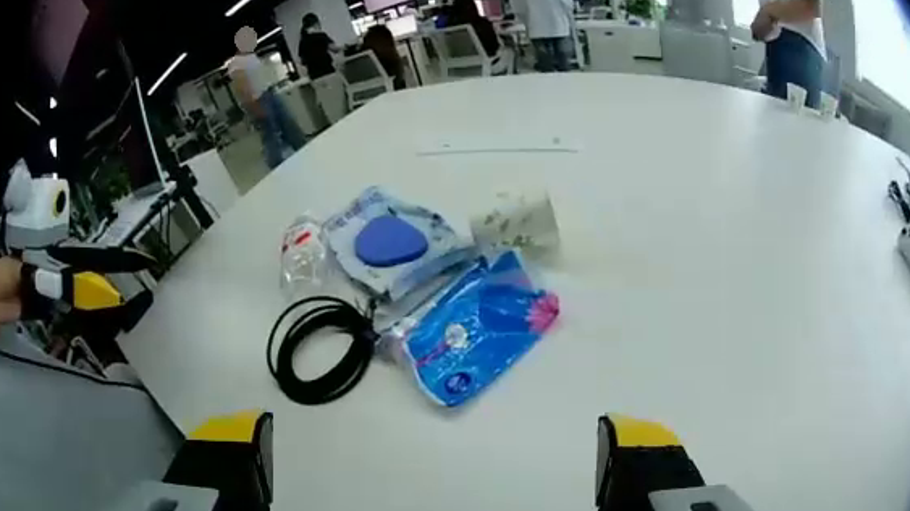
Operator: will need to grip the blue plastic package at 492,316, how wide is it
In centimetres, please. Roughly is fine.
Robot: 8 cm, roughly.
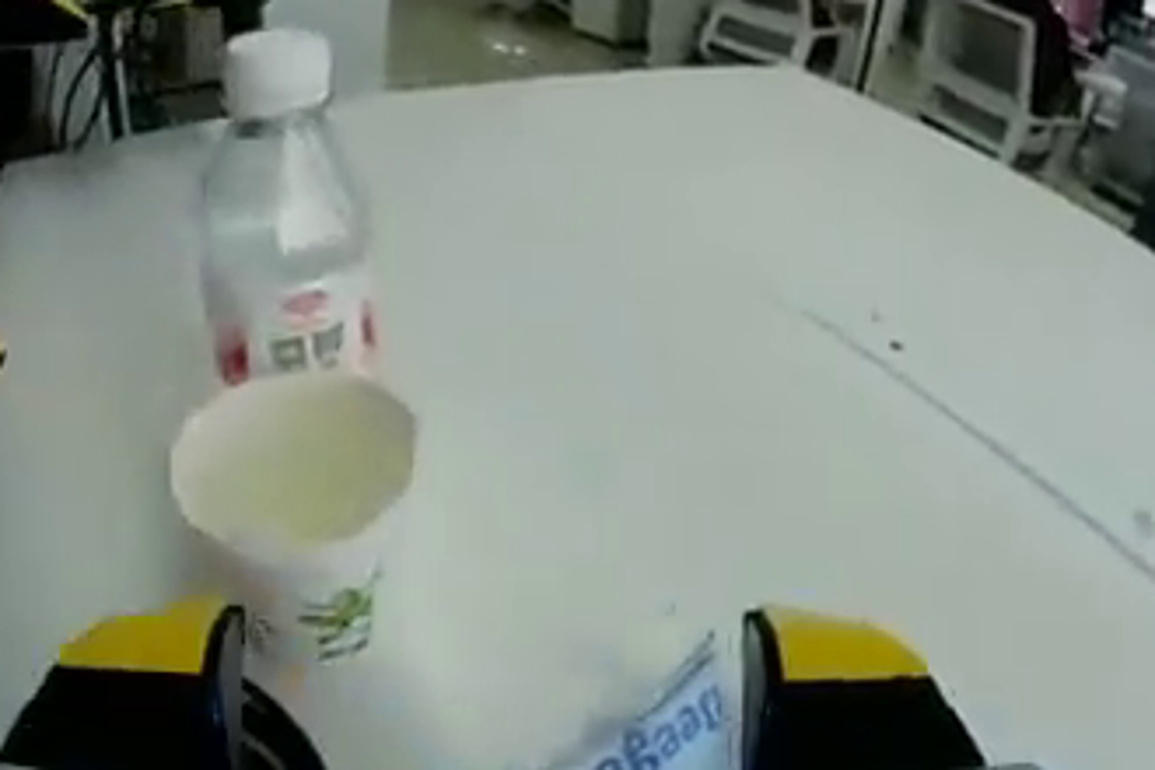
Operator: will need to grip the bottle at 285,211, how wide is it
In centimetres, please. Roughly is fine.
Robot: 5 cm, roughly.
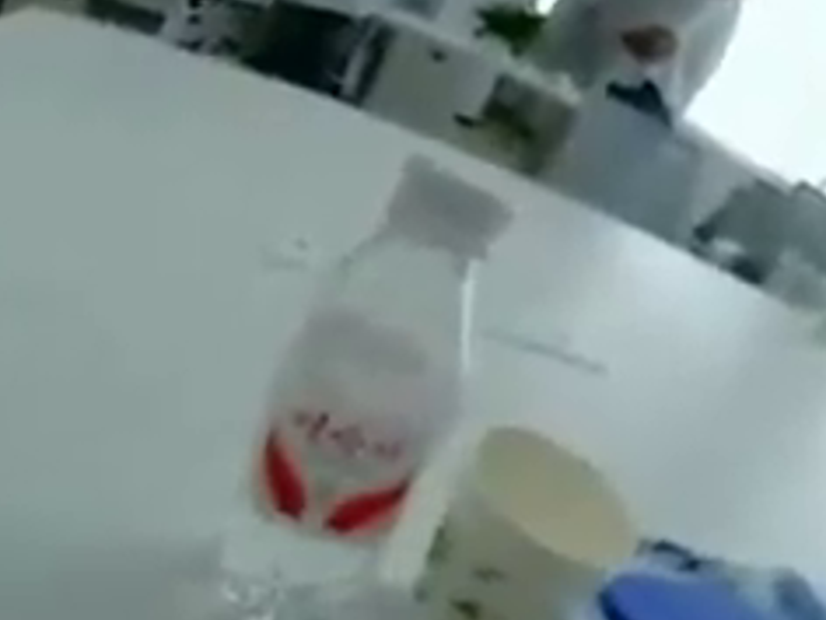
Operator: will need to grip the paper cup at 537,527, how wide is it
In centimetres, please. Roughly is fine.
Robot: 6 cm, roughly.
